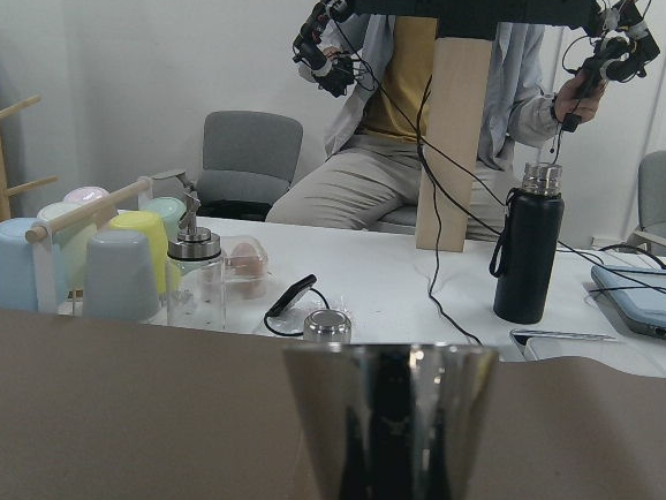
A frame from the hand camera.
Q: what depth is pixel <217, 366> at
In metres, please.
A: about 0.432 m
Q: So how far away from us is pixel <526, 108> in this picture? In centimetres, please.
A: about 134.6 cm
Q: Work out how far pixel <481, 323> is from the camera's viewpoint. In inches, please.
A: about 30.1 in
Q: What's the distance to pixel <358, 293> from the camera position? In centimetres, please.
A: about 84.2 cm
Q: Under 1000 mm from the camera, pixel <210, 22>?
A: no
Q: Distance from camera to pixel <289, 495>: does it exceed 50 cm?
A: no
